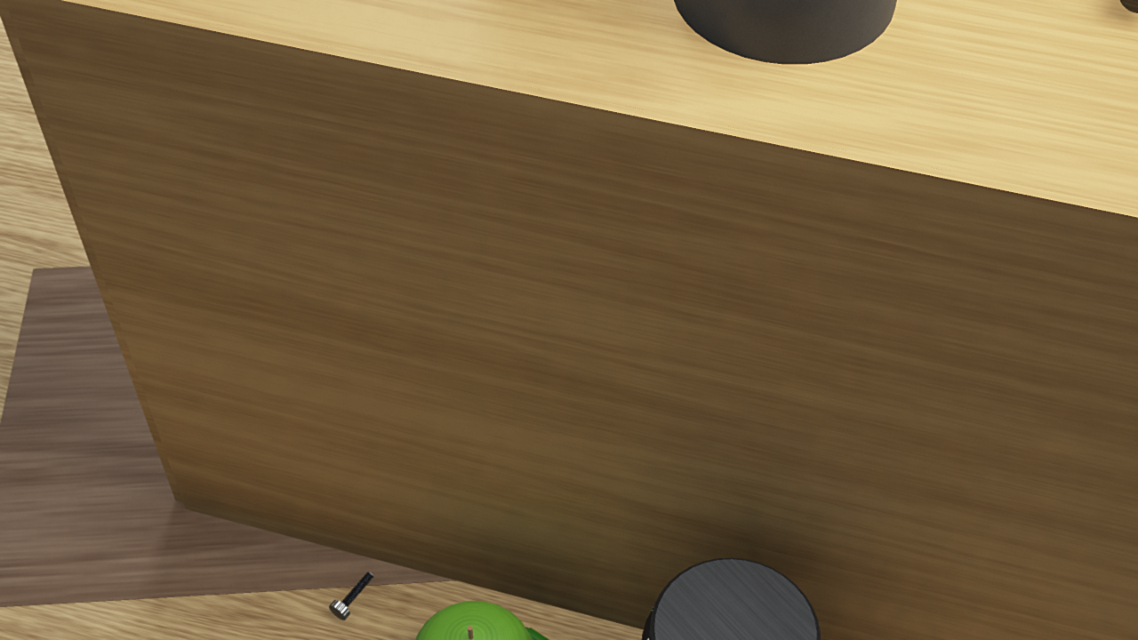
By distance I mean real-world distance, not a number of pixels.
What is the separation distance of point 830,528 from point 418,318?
217 millimetres

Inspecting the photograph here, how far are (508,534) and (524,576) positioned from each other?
4.1cm

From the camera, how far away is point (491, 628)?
2.511ft

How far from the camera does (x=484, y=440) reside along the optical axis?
73.4 centimetres

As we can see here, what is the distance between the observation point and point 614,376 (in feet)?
2.181

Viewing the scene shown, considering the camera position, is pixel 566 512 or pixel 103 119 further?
pixel 566 512

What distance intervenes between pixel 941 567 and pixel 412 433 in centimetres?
26.3

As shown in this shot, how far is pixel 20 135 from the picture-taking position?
1084 mm

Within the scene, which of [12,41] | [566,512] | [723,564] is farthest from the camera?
[566,512]

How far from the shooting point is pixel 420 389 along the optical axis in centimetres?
71.7

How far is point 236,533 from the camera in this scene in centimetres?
87.0

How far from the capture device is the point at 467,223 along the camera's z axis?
2.020 feet

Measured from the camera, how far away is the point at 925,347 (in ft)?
1.944

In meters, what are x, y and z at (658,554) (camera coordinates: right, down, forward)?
(0.046, 0.120, 0.767)

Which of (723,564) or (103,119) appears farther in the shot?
(723,564)

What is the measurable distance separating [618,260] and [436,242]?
0.261 feet

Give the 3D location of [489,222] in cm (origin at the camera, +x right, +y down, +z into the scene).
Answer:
(-3.2, -4.0, 61.1)

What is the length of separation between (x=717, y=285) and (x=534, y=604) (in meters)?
0.308

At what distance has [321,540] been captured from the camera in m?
0.862

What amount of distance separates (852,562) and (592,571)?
14.7 cm

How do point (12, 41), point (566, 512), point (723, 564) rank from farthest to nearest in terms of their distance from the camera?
point (566, 512)
point (723, 564)
point (12, 41)

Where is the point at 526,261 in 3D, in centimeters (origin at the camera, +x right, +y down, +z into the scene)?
(-1.8, -2.4, 62.3)
